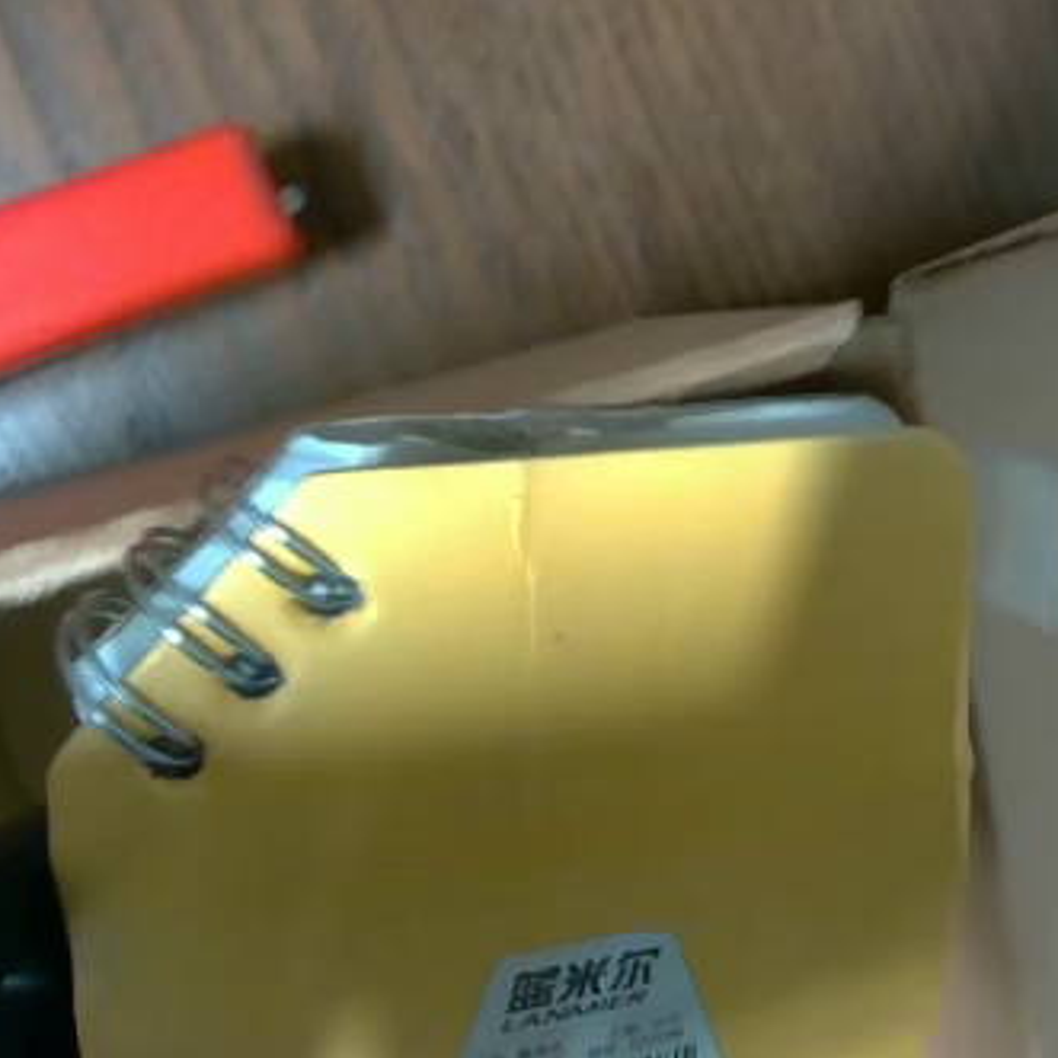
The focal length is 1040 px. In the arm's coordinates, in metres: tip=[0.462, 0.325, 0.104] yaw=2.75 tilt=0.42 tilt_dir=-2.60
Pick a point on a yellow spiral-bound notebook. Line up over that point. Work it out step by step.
Yellow spiral-bound notebook: at (557, 816)
Going straight down, the gripper lands at: (621, 862)
Gap right in the image ≈ -0.009 m
Gap up in the image ≈ 0.010 m
Image right, in the arm's axes = (cos(yaw), sin(yaw)) = (cos(2.75), sin(2.75)) = (-0.924, 0.382)
Image up, in the arm's axes = (-sin(yaw), cos(yaw)) = (-0.382, -0.924)
Move = gap right · image right + gap up · image up = -0.009 · (-0.924, 0.382) + 0.010 · (-0.382, -0.924) = (0.004, -0.013) m
Goal = tip + move = (0.462, 0.325) + (0.004, -0.013) = (0.466, 0.312) m
Distance to move = √(0.004² + (-0.013)²) = 0.014 m
Lined up before the move (within 0.02 m)? 0.014 < 0.02, so yes
